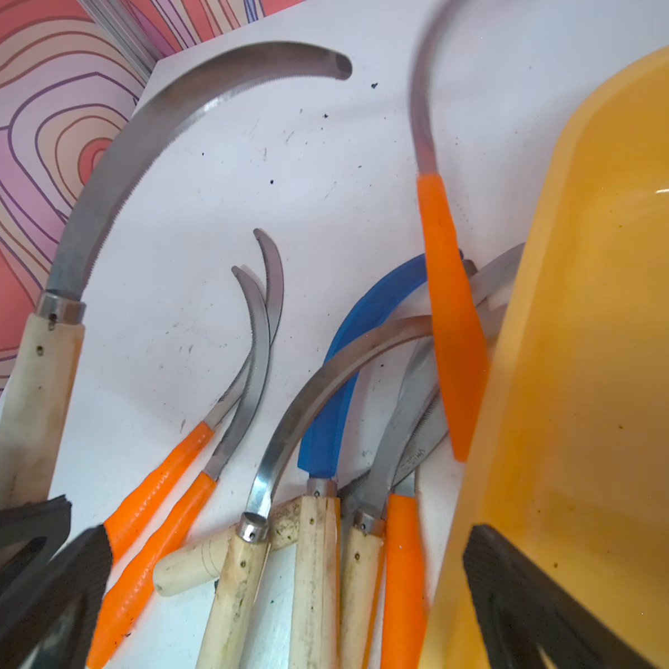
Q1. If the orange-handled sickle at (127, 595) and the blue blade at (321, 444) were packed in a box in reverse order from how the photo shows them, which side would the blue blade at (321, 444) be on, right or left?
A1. left

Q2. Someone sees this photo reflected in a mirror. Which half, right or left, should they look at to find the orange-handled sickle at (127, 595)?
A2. right

